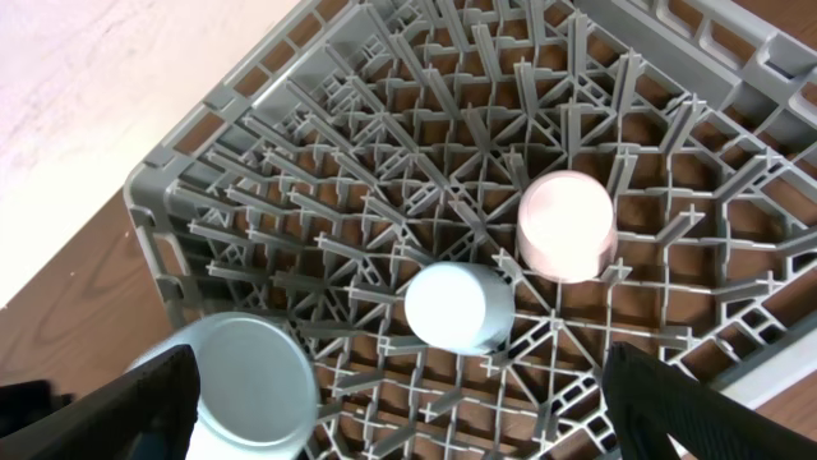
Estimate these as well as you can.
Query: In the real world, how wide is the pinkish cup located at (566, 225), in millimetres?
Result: about 59 mm
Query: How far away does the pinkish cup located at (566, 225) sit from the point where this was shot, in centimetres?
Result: about 26 cm
